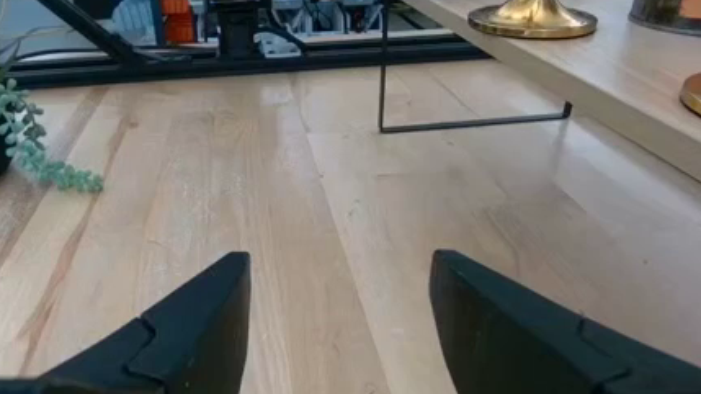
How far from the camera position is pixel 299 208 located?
16.37 inches

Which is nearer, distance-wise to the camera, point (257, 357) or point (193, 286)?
point (193, 286)

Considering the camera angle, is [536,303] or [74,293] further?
[74,293]

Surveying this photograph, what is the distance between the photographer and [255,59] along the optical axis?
0.71 metres

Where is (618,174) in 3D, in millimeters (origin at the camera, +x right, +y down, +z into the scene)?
(225, -20, 477)

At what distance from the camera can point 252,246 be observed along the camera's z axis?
371 millimetres

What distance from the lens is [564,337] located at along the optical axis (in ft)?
0.24

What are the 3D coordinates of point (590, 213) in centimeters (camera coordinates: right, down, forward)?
(17.8, 1.2, 42.1)

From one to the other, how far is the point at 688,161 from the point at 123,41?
67.1 cm

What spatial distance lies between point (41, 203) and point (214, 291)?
0.41m

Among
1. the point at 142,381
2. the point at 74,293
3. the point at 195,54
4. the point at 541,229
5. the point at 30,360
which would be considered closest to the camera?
the point at 142,381

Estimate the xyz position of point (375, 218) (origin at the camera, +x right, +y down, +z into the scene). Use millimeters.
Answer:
(17, 16, 407)

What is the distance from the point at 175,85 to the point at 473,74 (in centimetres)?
39.0

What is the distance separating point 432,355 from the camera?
0.956 feet

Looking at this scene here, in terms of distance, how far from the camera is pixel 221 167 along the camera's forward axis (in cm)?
47.5

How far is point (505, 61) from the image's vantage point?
28.4 cm

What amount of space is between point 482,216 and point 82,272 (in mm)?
290

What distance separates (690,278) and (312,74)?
49.3 centimetres

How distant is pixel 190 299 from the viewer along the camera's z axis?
3.11 inches

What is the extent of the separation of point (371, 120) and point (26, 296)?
374 millimetres

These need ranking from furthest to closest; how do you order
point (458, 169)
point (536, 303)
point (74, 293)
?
point (458, 169) > point (74, 293) > point (536, 303)

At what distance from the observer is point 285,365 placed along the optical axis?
280mm

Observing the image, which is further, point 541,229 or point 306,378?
point 541,229
